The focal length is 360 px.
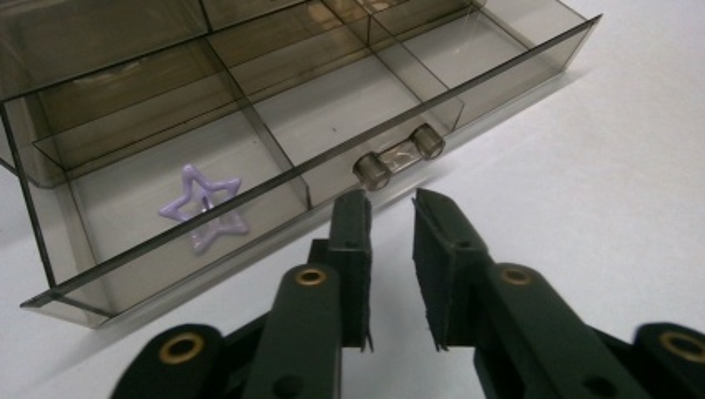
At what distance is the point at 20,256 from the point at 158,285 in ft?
0.184

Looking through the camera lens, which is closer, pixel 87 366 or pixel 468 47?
pixel 87 366

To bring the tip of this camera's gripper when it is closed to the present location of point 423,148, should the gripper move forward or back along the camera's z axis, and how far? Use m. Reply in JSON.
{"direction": "forward", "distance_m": 0.020}

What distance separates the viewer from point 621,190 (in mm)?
146

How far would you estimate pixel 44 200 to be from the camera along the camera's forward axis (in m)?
0.115

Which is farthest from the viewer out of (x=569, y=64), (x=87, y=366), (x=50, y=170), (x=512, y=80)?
(x=569, y=64)

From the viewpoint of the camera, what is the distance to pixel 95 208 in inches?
5.37

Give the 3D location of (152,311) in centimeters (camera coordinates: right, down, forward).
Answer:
(-6.6, 3.7, 11.8)

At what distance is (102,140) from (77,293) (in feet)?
0.227

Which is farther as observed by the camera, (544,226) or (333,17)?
(333,17)

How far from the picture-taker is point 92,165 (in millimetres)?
143

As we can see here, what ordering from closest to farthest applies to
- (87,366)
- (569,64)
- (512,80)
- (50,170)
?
1. (87,366)
2. (50,170)
3. (512,80)
4. (569,64)

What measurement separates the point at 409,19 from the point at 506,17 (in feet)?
0.199

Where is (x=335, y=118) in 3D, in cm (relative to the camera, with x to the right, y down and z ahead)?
(-0.8, -3.6, 16.3)

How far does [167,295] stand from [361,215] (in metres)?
0.079

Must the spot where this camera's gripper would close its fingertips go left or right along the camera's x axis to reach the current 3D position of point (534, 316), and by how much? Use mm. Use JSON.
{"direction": "right", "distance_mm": 19}

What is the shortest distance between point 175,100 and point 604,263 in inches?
6.86

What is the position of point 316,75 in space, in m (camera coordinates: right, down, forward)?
(-0.018, -0.060, 0.175)

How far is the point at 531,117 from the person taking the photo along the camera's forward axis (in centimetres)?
16.6

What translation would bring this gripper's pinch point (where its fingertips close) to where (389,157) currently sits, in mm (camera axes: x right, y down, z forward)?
(4, -23, 17)

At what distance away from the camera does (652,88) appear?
0.178 m

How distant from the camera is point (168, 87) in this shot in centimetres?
13.8

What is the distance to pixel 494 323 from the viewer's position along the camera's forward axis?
0.063m

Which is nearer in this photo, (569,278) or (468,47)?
(569,278)

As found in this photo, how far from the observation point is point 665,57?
0.626 ft

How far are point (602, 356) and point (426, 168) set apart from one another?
0.351 feet

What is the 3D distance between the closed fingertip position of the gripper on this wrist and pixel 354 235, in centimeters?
3.7
